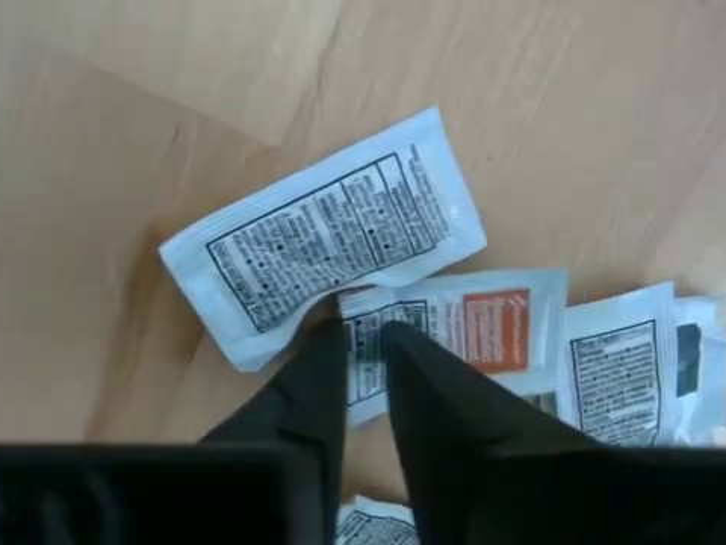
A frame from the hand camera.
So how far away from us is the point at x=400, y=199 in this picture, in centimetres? 10.1 centimetres
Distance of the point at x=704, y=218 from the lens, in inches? 5.0 inches
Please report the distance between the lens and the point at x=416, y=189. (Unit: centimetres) 10.1 centimetres
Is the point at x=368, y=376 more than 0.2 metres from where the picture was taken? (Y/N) N
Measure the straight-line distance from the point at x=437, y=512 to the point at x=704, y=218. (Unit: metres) 0.100 metres
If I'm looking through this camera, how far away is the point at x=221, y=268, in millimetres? 92 millimetres
